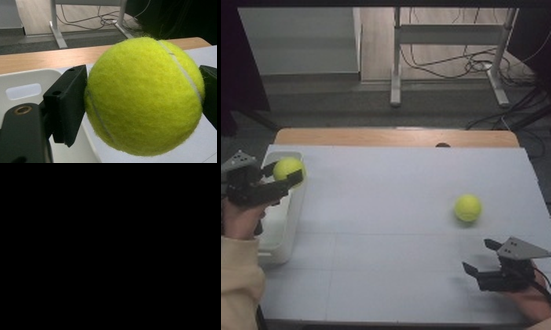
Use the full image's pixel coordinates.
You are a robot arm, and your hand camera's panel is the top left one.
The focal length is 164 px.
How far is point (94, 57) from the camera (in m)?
0.456
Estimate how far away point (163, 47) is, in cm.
8.3
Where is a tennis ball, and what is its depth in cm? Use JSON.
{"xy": [143, 93], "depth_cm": 7.4}
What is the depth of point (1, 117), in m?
0.220
